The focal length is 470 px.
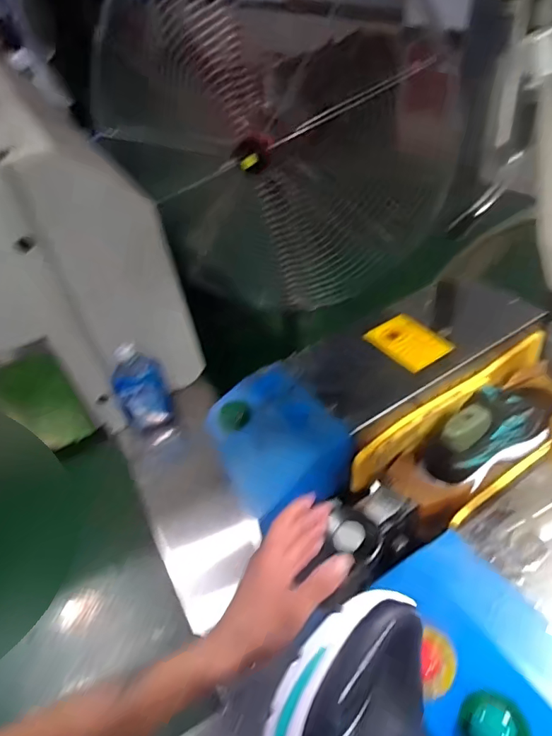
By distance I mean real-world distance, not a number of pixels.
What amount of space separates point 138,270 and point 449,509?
66.2 centimetres

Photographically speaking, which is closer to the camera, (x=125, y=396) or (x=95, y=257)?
(x=95, y=257)

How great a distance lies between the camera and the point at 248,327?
186.3 centimetres

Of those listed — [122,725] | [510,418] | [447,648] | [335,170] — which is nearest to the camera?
[122,725]

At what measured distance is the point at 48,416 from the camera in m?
0.964

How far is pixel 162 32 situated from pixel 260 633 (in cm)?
157.7

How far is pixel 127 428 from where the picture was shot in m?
1.026

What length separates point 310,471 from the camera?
64.1cm

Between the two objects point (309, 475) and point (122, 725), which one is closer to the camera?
point (122, 725)

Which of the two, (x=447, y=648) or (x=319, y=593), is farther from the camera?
(x=447, y=648)

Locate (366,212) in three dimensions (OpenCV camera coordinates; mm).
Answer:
(198, -339, 1038)

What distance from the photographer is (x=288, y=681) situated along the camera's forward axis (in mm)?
294

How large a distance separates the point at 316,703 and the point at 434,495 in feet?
1.246

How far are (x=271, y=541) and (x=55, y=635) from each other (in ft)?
1.788

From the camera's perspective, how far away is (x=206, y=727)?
59.7 centimetres

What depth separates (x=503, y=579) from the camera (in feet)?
1.591

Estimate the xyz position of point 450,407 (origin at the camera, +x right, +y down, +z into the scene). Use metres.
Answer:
(0.258, 0.058, 0.693)

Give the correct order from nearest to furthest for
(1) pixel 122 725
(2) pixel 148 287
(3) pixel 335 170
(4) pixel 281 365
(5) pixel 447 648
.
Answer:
1. (1) pixel 122 725
2. (5) pixel 447 648
3. (4) pixel 281 365
4. (2) pixel 148 287
5. (3) pixel 335 170

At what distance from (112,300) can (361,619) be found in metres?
0.755

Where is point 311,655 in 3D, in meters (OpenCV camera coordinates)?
(0.023, 0.184, 0.299)

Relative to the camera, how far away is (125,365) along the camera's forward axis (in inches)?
37.34

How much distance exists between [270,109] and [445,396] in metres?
0.677

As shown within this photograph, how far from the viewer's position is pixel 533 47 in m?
0.269
